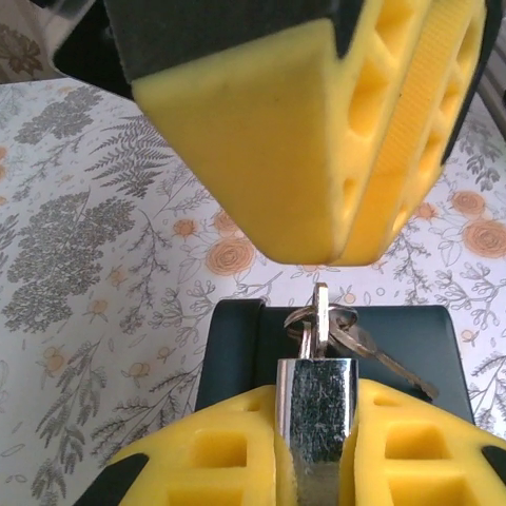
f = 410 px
How do I reposition the tool tip sideways and up or down so it's aimed at the key located at <322, 308>? Answer in a sentence.
Lining up the fingers on the key located at <322, 308> means moving them 0.2 centimetres to the right and 2.2 centimetres up.
For this frame, decide whether the end effector is aligned with the dark box located at <408, 332> to within 1.4 centimetres.
no
how far forward along the tool axis is the key located at <322, 308> relative to the finger tips
Answer in a sentence.
In the pointing direction, the distance still to close between the jaws and the key located at <322, 308> is 0.6 centimetres.
Say how far the tool tip is from the silver padlock located at <316, 422>. Answer in a sentence.
The separation between the fingertips and the silver padlock located at <316, 422> measures 2.5 centimetres.
how far forward must the claw go to be level with the dark box located at <408, 332>
Answer in a sentence.
The approach-axis offset between the TCP and the dark box located at <408, 332> is 3.2 centimetres.
